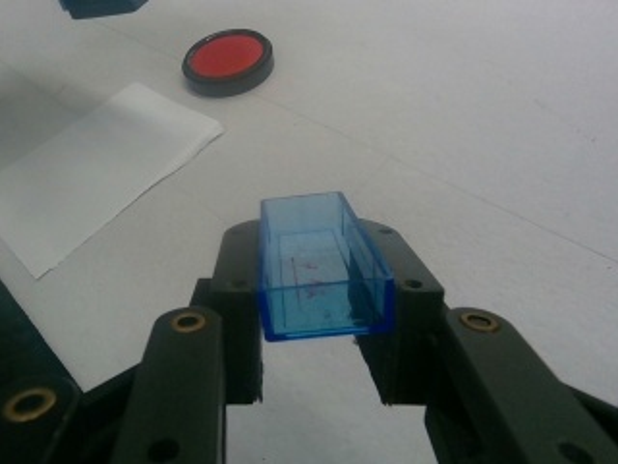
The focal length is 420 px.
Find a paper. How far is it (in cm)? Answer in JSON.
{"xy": [49, 200], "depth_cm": 27.0}
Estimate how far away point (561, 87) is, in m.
0.25
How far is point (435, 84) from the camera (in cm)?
27.4
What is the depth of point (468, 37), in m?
0.30
